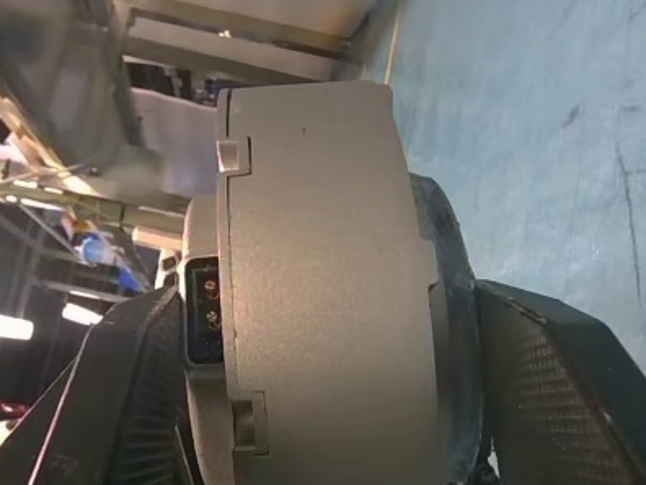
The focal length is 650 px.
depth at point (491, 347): 0.095 meters.
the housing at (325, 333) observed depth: 0.087 meters.
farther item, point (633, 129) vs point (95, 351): Point (633, 129).
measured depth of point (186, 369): 0.094 meters.
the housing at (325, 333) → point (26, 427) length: 0.039 meters.
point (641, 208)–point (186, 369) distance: 0.196 meters.
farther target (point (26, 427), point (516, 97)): Point (516, 97).
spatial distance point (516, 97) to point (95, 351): 0.335 meters.
